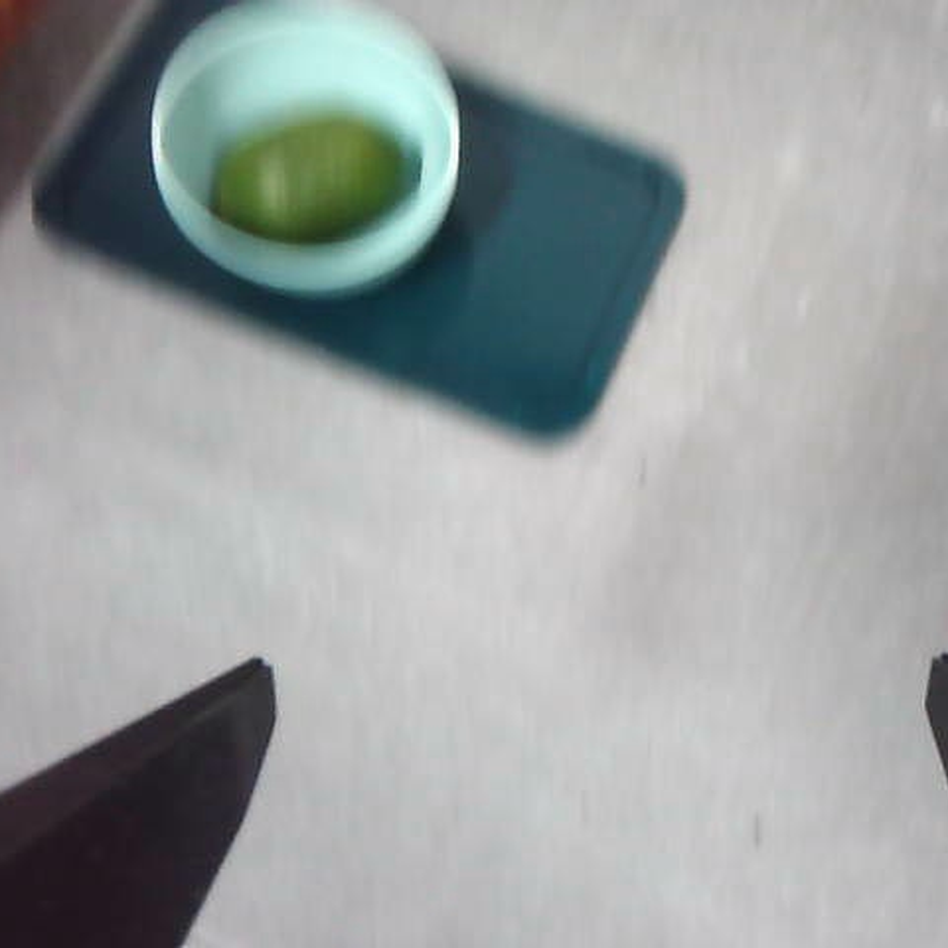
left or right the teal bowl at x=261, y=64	Left
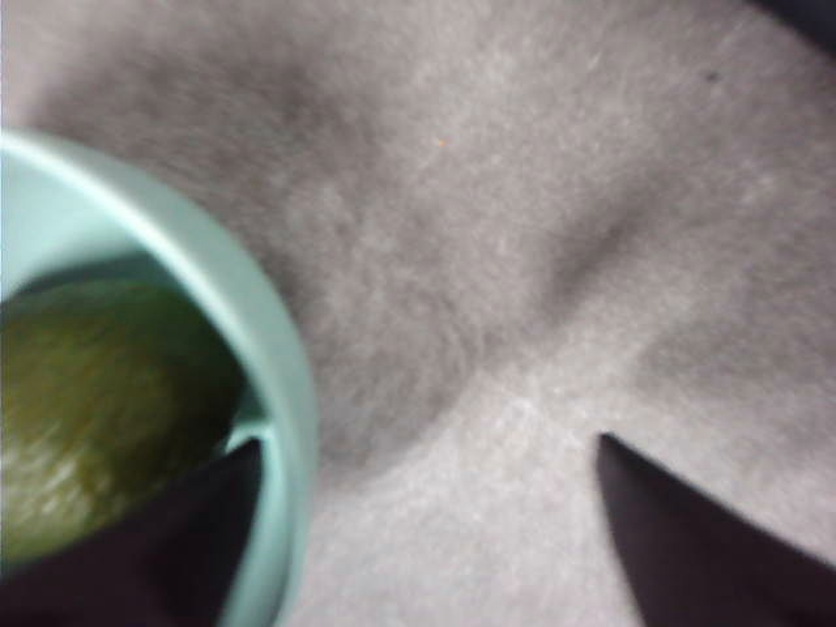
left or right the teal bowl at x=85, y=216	Left
